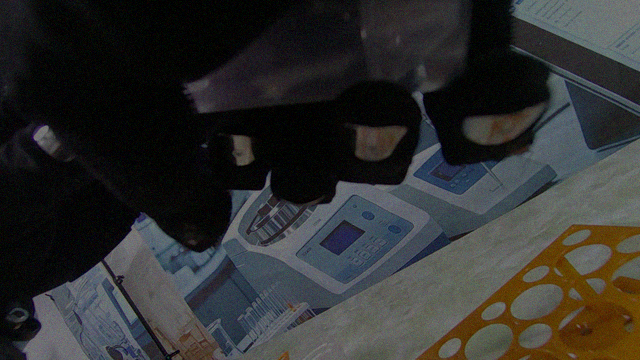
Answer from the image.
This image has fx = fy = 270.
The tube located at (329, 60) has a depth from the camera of 0.07 metres.
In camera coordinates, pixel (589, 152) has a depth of 0.45 metres.
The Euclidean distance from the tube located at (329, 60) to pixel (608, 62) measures 0.57 metres.
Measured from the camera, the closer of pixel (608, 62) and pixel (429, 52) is pixel (429, 52).
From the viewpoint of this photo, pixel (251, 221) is 0.91 metres away.
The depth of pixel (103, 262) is 1.40 metres.
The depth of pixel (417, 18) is 0.07 metres.
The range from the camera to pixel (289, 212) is 0.81 metres.
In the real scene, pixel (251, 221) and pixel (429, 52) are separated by 0.90 metres, point to point.
